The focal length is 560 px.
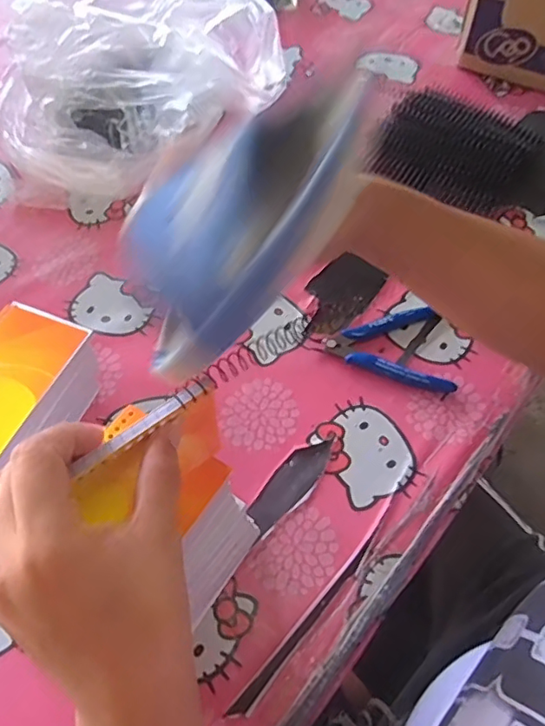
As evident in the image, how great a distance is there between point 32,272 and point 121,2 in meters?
0.376

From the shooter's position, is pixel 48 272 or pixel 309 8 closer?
pixel 48 272

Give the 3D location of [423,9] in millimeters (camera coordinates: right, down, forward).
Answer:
(211, -492, 815)

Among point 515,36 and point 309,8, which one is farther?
point 309,8

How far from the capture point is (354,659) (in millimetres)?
373

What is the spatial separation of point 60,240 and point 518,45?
0.574 m

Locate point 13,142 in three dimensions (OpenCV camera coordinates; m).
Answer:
(-0.274, -0.231, 0.595)

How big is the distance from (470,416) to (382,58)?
0.522 metres

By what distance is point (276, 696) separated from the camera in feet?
1.157

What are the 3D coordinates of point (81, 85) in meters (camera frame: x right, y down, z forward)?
(-0.197, -0.283, 0.582)

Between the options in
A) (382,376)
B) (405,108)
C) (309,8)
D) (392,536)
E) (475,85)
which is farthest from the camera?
(309,8)

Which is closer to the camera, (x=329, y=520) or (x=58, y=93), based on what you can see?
(x=329, y=520)

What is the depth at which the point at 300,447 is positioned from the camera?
44.9cm

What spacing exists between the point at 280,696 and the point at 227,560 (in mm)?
91

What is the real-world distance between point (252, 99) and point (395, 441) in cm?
40.4

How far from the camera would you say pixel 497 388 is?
477mm

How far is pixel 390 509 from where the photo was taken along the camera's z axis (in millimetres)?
419

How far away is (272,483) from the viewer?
0.432 m

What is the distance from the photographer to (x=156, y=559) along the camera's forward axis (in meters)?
0.216

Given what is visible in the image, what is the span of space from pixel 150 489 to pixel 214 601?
190mm

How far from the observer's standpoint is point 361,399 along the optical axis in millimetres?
474

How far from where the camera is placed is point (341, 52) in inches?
29.58

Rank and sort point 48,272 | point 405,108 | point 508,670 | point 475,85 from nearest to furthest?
point 508,670
point 48,272
point 405,108
point 475,85
